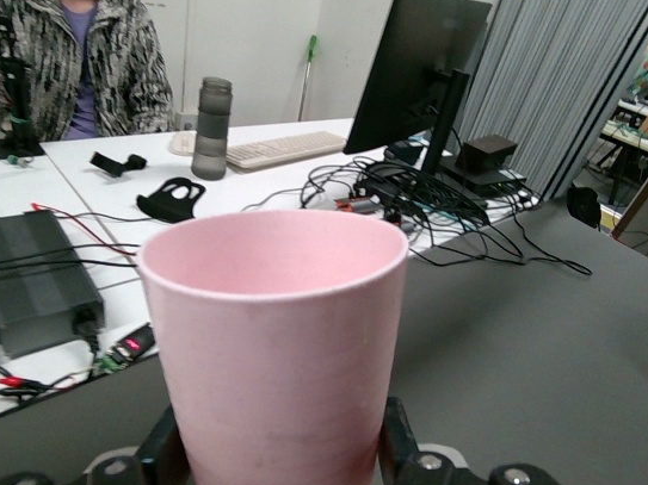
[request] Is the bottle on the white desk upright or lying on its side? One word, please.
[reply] Upright
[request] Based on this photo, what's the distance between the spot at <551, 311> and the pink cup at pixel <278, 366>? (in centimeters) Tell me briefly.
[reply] My estimate is 93 cm.
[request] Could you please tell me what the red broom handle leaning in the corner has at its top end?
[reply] A green tip, but the handle isn't red.
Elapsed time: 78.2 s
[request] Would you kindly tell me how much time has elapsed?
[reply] 78.2 s
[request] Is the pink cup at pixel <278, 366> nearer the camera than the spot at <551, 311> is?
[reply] yes
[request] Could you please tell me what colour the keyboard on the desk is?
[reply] Off-white or beige.
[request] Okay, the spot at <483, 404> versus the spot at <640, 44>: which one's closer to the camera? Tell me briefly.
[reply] The spot at <483, 404>, by the look of it.
